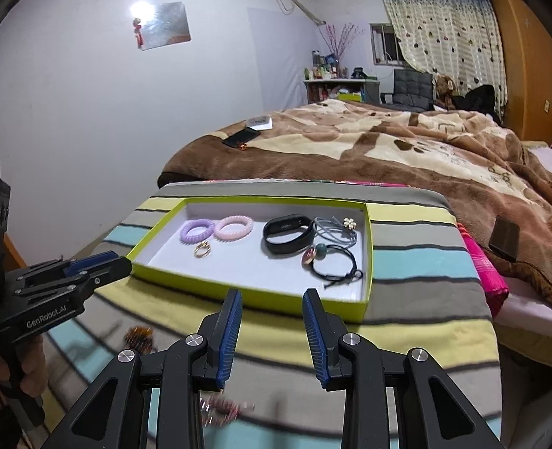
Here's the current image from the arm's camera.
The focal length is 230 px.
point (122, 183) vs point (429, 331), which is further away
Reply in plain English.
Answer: Point (122, 183), I'd say.
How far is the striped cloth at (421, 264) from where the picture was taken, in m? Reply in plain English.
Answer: Roughly 0.218m from the viewpoint.
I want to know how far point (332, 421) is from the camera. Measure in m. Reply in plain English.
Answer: It's about 0.116m away.
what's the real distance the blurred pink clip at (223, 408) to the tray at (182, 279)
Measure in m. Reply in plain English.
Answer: About 0.133m.
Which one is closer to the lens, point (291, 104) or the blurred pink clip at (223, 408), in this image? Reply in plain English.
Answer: That would be the blurred pink clip at (223, 408).
